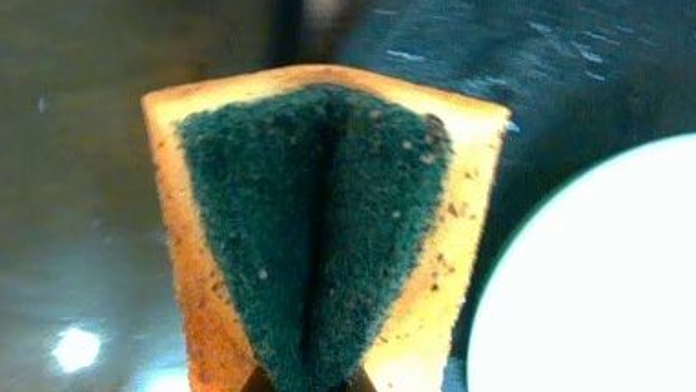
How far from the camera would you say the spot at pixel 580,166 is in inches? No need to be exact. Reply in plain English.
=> The distance from the camera to the spot at pixel 580,166 is 11 inches.
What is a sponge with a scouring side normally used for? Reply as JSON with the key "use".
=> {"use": "scrubbing and cleaning dishes or surfaces"}
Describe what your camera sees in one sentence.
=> A creased sponge with a dark green scouring side and a yellow-orange body is held up close over a dark, shiny surface, with part of a round white object at the right.
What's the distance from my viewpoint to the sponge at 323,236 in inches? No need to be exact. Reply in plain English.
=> The depth of the sponge at 323,236 is 3 inches.
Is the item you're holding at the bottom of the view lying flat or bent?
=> It is bent, with a crease running down its middle.
